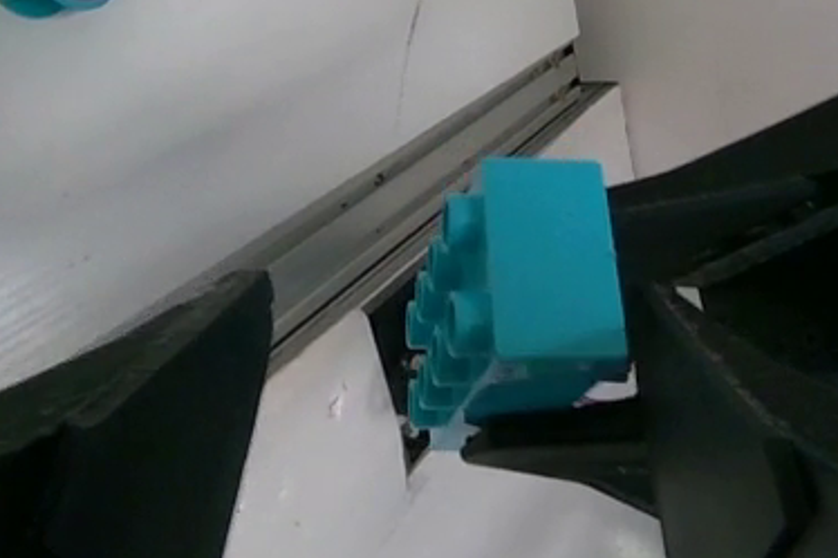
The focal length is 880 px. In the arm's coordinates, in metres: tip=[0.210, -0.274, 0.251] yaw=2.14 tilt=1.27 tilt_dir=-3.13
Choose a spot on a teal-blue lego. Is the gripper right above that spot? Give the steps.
Teal-blue lego: at (514, 314)
Going straight down, the gripper lands at: (428, 296)
Error right in the picture ≈ -0.016 m, after correcting for the viewing angle (in raw pixels, the point is right of the landing spot)
Error up in the picture ≈ -0.001 m
Picture right, in the arm's axes = (cos(yaw), sin(yaw)) = (cos(2.14), sin(2.14)) = (-0.539, 0.842)
Picture up, in the arm's axes = (-sin(yaw), cos(yaw)) = (-0.842, -0.539)
Move = error right · picture right + error up · picture up = -0.016 · (-0.539, 0.842) + (-0.001) · (-0.842, -0.539) = (0.009, -0.013) m
Goal = tip + move = (0.210, -0.274) + (0.009, -0.013) = (0.219, -0.287) m
Distance to move = √(0.009² + (-0.013)²) = 0.016 m
Lined up (within 0.02 m)? 0.016 < 0.02, so yes
